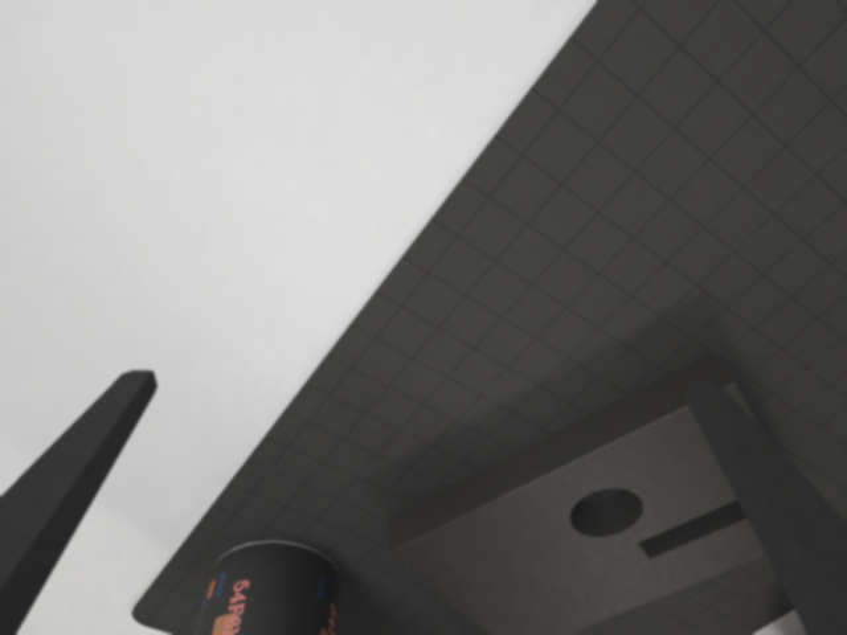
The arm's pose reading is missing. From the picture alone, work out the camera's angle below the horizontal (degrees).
Roughly 57°
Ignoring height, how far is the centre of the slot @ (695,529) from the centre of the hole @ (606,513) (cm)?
Roughly 3.7 cm
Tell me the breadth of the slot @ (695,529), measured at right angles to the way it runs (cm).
Roughly 1.3 cm
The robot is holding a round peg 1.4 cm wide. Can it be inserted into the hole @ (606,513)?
Yes
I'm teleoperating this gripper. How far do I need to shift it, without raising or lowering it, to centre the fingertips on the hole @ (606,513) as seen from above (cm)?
Roughly 12.3 cm
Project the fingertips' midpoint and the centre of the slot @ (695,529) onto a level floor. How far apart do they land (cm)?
Roughly 15.4 cm
